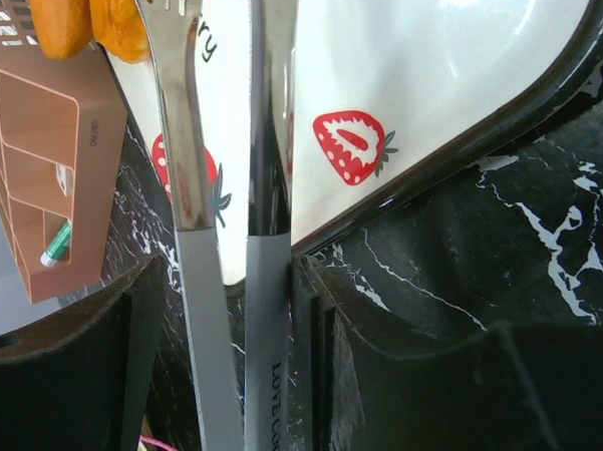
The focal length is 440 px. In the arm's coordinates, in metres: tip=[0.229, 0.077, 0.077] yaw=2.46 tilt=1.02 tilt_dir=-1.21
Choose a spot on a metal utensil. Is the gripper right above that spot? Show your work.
Metal utensil: pixel (261, 391)
Where the gripper would land: (342, 222)
Gap right in the picture: about 0.027 m, ignoring height (the point only appears left of the landing spot because of the viewpoint)
Gap up in the picture: about -0.033 m
Picture right, in the arm's axes = (cos(yaw), sin(yaw)) = (cos(2.46), sin(2.46)) = (-0.777, 0.630)
Picture up, in the arm's axes = (-sin(yaw), cos(yaw)) = (-0.630, -0.777)
Move = gap right * picture right + gap up * picture up = 0.027 * (-0.777, 0.630) + (-0.033) * (-0.630, -0.777) = (0.000, 0.043) m
New position = tip + move = (0.229, 0.077) + (0.000, 0.043) = (0.229, 0.120) m
Length of the move = sqrt(0.000^2 + 0.043^2) = 0.043 m
Lined up (within 0.02 m)? 0.043 >= 0.02, so no
